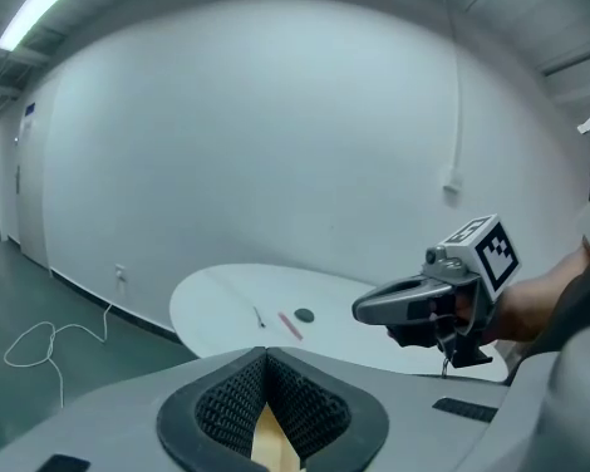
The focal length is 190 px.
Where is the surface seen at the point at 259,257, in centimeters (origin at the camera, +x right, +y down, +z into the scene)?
(-17.1, 10.5, 89.5)

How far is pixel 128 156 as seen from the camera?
2.627 feet

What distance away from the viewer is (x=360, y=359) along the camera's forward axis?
0.39 m

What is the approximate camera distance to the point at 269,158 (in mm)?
816

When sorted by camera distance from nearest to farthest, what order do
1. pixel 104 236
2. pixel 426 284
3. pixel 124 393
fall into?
pixel 124 393
pixel 426 284
pixel 104 236

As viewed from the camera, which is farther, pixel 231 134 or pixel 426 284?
pixel 231 134

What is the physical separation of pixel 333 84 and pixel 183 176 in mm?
823

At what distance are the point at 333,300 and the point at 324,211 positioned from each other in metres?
0.39

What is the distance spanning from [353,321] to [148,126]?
4.305 feet

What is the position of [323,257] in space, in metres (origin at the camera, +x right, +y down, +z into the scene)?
(0.134, 0.102, 0.893)

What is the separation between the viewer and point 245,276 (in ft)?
2.13

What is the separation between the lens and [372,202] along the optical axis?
0.84 meters

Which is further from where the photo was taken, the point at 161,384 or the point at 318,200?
the point at 318,200

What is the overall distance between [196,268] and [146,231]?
37.9cm

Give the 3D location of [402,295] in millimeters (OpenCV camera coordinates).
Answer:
(117, 61, 191)

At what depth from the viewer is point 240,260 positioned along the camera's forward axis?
897 mm

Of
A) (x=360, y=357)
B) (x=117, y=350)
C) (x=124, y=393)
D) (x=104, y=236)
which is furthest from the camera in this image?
(x=104, y=236)

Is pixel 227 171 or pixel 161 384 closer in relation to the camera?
pixel 161 384

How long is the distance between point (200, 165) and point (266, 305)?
2.395 ft

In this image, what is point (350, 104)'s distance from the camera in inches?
30.27

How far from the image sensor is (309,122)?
0.79 meters

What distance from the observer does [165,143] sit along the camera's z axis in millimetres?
796

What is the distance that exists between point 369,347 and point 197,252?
0.86 m
